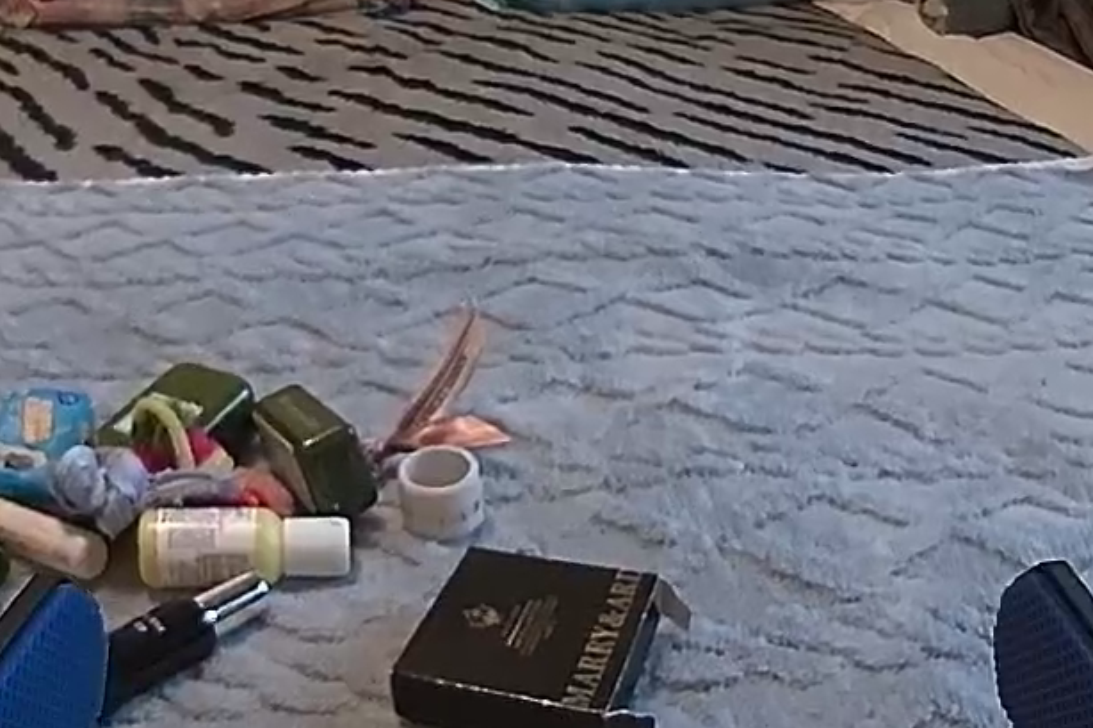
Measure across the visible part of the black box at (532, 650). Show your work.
Real size: about 7.5 cm
Opposite edges: (414, 630), (646, 670)
Size in the image = sqrt((646 - 414)^2 + (670 - 630)^2) = 235 px
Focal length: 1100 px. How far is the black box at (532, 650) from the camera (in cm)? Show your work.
Depth = focal length * real size / size in the image = 1100 * 7.5 / 235 = 35.1 cm
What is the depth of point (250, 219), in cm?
77.3
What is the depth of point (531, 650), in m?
0.331
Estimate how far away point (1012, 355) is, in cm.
58.9
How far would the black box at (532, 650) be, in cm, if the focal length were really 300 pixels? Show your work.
Depth = focal length * real size / size in the image = 300 * 7.5 / 235 = 9.6 cm
